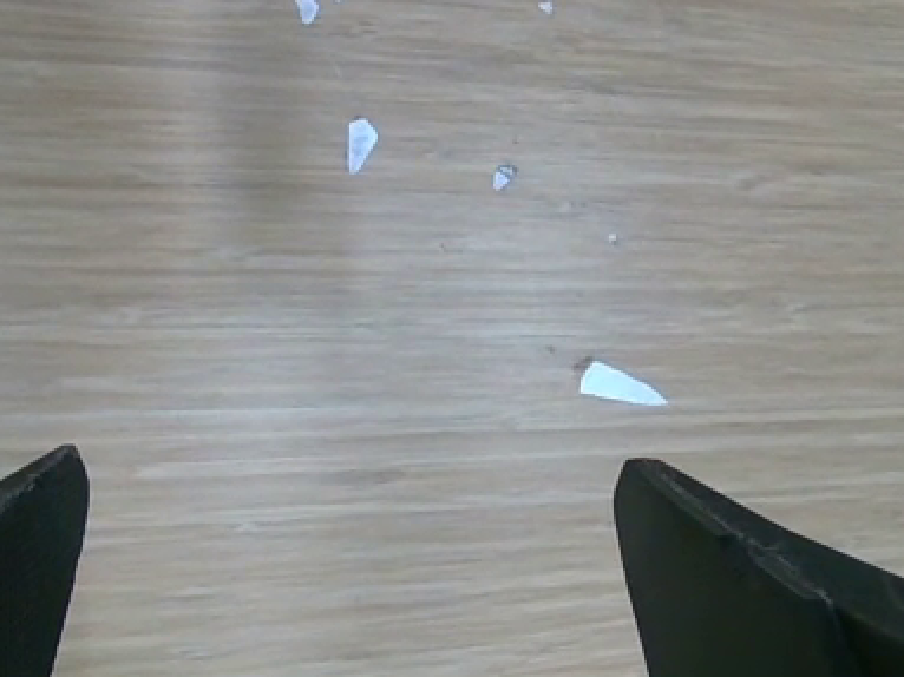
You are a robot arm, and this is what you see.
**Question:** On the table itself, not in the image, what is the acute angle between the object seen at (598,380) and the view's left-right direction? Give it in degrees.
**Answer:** 15

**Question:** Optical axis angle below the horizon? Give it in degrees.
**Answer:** 67

